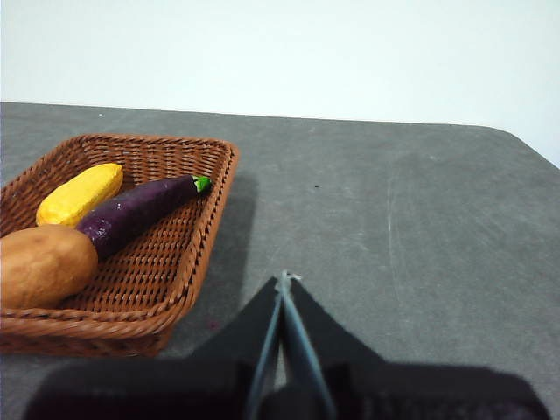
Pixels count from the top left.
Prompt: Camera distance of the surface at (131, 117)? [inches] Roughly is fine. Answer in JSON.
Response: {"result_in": 27}

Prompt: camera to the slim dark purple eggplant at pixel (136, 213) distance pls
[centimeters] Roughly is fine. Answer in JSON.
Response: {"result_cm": 35}

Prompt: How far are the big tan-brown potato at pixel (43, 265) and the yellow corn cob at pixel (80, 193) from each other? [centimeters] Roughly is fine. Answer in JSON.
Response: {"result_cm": 11}

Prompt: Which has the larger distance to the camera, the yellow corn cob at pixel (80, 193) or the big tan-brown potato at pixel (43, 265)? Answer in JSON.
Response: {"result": "yellow corn cob"}

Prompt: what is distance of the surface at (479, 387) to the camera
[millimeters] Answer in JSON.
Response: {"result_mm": 54}

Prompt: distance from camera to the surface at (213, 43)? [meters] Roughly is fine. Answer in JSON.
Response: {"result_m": 0.66}

